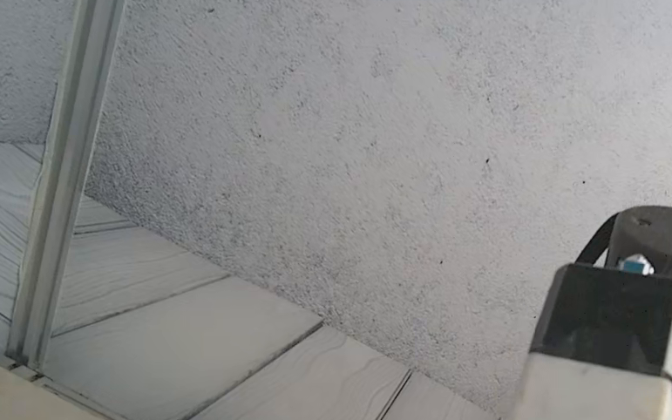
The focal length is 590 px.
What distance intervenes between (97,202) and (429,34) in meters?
0.445

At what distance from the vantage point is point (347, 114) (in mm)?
707

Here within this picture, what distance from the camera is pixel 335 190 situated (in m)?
0.721

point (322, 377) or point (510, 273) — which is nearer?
point (510, 273)

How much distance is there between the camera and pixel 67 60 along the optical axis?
0.753 metres

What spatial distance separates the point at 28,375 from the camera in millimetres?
805

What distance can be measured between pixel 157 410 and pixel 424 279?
409mm

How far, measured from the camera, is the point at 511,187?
654 millimetres

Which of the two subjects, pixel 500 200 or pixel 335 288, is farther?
pixel 335 288

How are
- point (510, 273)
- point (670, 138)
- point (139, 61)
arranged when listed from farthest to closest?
point (139, 61) > point (510, 273) > point (670, 138)

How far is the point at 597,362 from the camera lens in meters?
0.098

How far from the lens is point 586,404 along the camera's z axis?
0.094m

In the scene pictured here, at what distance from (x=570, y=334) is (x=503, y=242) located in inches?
22.76

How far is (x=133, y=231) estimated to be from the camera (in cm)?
80.8

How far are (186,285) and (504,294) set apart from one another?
398mm

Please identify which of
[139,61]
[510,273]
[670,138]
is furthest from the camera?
[139,61]

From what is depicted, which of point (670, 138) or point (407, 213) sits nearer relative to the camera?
point (670, 138)

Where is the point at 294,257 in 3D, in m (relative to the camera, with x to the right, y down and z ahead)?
(-0.045, 0.059, 0.748)

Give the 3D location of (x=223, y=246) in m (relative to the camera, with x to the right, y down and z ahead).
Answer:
(-0.129, 0.049, 0.774)

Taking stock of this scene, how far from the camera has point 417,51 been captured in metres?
0.674

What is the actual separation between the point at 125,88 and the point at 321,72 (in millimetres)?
230

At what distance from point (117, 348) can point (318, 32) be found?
1.506ft

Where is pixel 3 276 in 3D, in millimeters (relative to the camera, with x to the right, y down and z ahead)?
(-371, 85, 789)
